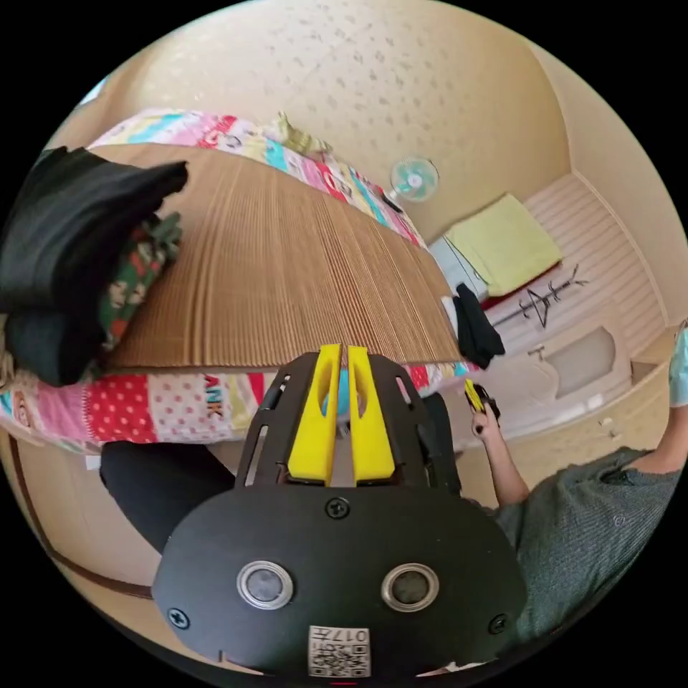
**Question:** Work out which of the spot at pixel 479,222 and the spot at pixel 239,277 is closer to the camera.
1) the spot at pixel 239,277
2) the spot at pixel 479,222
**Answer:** 1

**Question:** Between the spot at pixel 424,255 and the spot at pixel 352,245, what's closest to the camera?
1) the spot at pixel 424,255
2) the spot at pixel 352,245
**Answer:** 2

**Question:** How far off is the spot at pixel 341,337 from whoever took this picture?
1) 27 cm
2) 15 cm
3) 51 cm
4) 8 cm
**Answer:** 3

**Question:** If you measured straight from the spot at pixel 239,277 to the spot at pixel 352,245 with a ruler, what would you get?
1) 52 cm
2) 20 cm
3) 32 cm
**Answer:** 1

